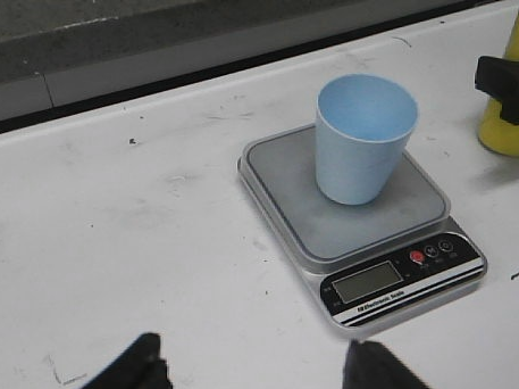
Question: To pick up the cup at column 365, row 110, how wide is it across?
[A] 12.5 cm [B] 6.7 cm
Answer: B

